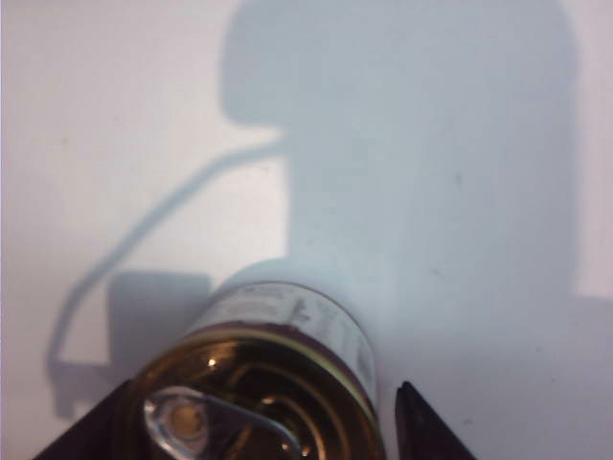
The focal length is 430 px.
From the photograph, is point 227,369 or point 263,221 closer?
point 227,369

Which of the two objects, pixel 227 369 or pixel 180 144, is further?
pixel 180 144

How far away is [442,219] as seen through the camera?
10.7 cm

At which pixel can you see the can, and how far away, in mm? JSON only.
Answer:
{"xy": [287, 317], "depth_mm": 87}

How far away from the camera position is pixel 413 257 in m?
0.110

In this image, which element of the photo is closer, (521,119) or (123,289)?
(521,119)

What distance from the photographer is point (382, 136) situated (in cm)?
10.6

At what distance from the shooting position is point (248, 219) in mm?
114

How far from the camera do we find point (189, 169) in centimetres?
11.3

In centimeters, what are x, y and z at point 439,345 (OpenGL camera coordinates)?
(3.3, -3.0, -11.3)

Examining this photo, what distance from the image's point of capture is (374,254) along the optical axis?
4.38 inches

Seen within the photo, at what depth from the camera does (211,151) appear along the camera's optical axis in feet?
0.367

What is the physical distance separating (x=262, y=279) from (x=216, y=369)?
0.120ft

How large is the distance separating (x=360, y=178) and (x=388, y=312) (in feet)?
0.117

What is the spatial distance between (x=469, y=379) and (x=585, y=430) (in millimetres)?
32

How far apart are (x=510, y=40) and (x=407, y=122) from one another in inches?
1.11

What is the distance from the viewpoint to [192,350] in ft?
0.273

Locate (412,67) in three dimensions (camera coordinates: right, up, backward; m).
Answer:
(0.023, 0.038, -0.102)
